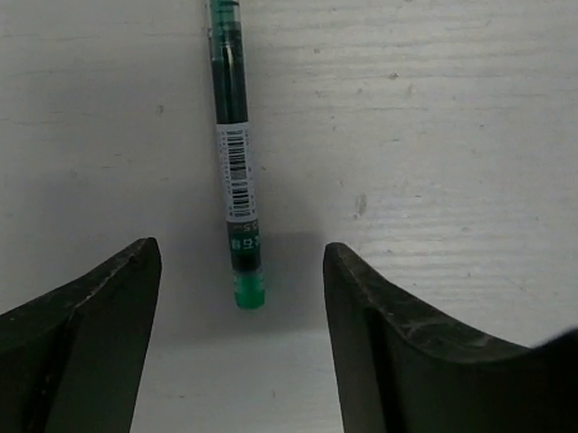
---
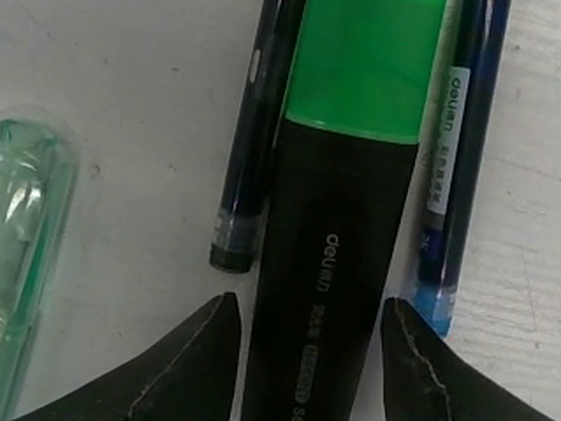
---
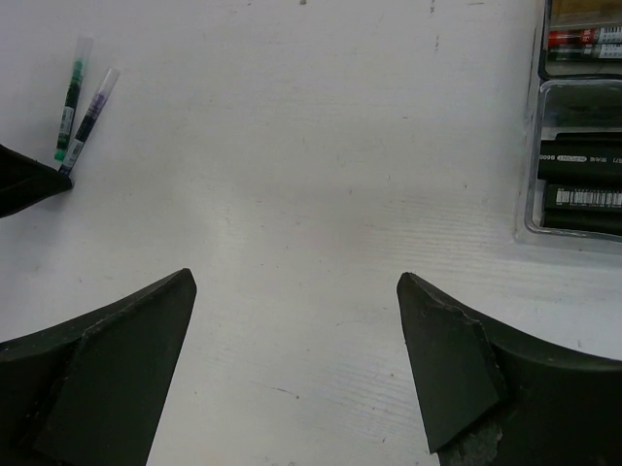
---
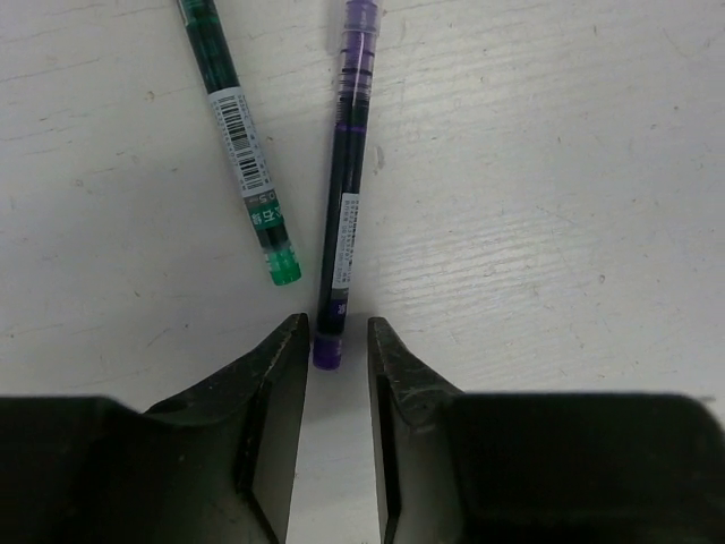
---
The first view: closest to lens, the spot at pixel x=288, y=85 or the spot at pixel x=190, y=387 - The spot at pixel x=288, y=85.
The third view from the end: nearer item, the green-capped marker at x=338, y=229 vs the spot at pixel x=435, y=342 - The spot at pixel x=435, y=342.
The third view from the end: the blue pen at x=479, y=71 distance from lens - 13.5 cm.
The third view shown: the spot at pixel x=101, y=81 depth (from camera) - 40.7 cm.
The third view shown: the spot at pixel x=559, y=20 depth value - 25.3 cm.
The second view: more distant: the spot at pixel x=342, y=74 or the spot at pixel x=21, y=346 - The spot at pixel x=21, y=346.
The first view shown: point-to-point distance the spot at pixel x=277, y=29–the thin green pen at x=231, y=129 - 3.3 cm.
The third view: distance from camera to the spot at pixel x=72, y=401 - 7.5 cm.
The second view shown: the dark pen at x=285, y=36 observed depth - 13.8 cm.
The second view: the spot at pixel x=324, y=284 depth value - 13.8 cm.
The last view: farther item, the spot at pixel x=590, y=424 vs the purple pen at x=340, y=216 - The purple pen at x=340, y=216.
